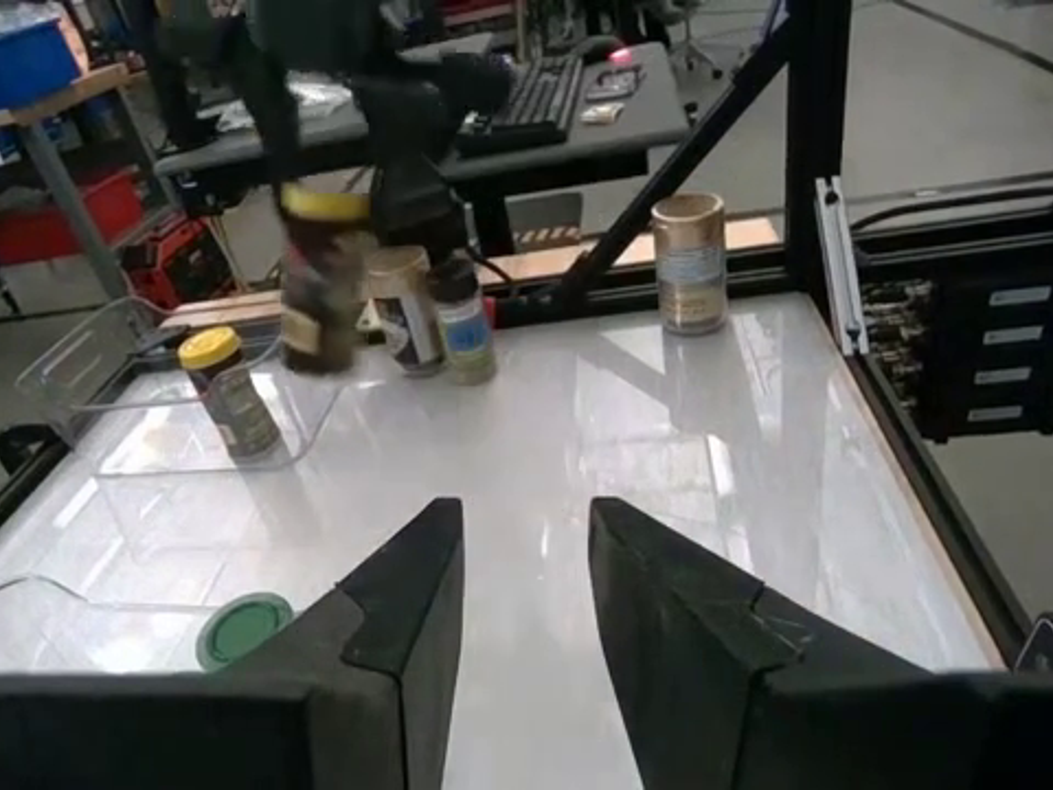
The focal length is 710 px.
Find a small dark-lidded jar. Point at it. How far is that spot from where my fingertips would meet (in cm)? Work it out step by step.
Where the fingertips would meet: pixel (528, 526), depth: about 11.0 cm
Small dark-lidded jar: pixel (209, 352), depth: about 57.3 cm
Forward = object depth - fingertip depth = 57.3 - 11.0 = 46.3 cm
Right of the fingertips: about -21.5 cm
Down from the fingertips: about -5.9 cm
Distance = sqrt(forward^2 + right^2 + down^2) = sqrt(46.3^2 + (-21.5)^2 + (-5.9)^2) = 51.4 cm
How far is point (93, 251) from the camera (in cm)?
298.7
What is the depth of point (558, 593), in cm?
43.6
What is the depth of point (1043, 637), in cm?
30.6
